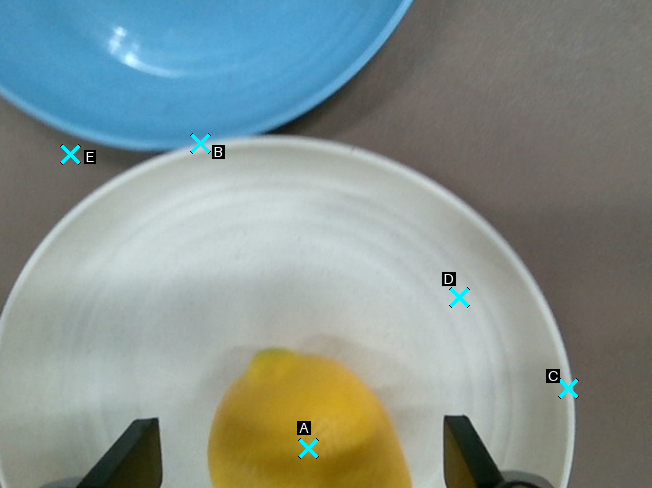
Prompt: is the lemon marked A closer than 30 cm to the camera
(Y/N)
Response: Y.

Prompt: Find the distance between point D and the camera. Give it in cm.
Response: Approximately 18.9 cm.

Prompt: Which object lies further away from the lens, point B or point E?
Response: Point E.

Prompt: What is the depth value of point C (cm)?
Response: Approximately 17.2 cm.

